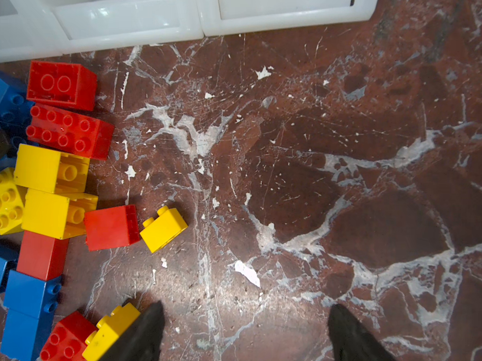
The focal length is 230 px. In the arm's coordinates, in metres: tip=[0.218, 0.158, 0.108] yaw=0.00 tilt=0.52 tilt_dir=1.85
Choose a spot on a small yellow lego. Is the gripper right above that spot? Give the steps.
Small yellow lego: pixel (112, 325)
Spot straight below the gripper: (259, 249)
Error right in the picture ≈ -0.113 m
Error up in the picture ≈ -0.052 m
Picture right, in the arm's axes = (cos(yaw), sin(yaw)) = (cos(0.00), sin(0.00)) = (1.000, 0.000)
Picture up, in the arm's axes = (-sin(yaw), cos(yaw)) = (0.000, 1.000)
Move = error right × picture right + error up × picture up = -0.113 × (1.000, 0.000) + (-0.052) × (0.000, 1.000) = (-0.113, -0.052) m
Goal = tip + move = (0.218, 0.158) + (-0.113, -0.052) = (0.105, 0.106) m
Length of the move = √((-0.113)² + (-0.052)²) = 0.124 m
Lined up (within 0.02 m)? 0.124 ≥ 0.02, so no
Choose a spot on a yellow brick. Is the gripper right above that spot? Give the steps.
Yellow brick: pixel (53, 212)
Spot straight below the gripper: (259, 249)
Error right in the picture ≈ -0.162 m
Error up in the picture ≈ 0.030 m
Picture right, in the arm's axes = (cos(yaw), sin(yaw)) = (cos(0.00), sin(0.00)) = (1.000, 0.000)
Picture up, in the arm's axes = (-sin(yaw), cos(yaw)) = (0.000, 1.000)
Move = error right × picture right + error up × picture up = -0.162 × (1.000, 0.000) + 0.030 × (0.000, 1.000) = (-0.162, 0.030) m
Goal = tip + move = (0.218, 0.158) + (-0.162, 0.030) = (0.056, 0.188) m
Length of the move = √((-0.162)² + 0.030²) = 0.165 m
Lined up (within 0.02 m)? 0.165 ≥ 0.02, so no
